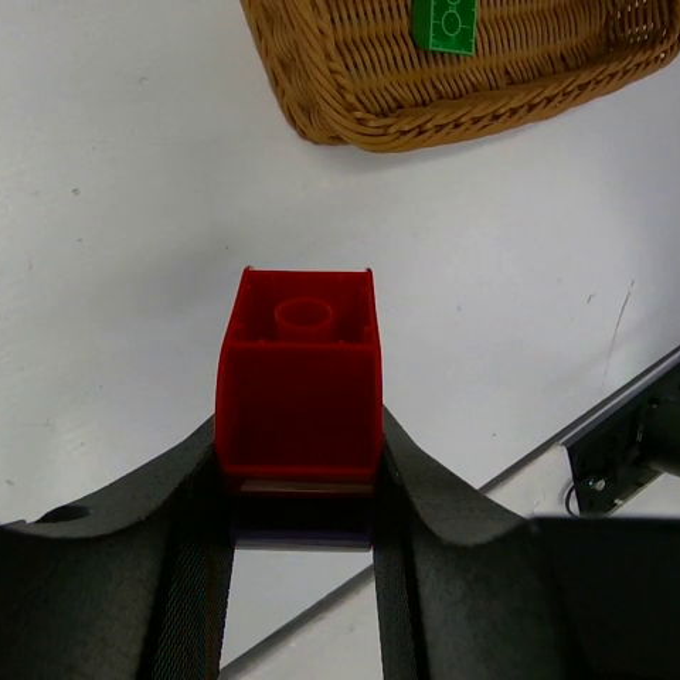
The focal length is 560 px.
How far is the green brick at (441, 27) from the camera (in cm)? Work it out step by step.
True size ≈ 3.6 cm
Edges: (412, 27), (475, 27)
Apparent size = 475 - 412 = 63 px
Depth = focal length × true size / apparent size = 560 × 3.6 / 63 = 32.0 cm
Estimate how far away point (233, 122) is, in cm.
29.1
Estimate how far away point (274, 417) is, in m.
0.107
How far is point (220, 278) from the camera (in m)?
0.299
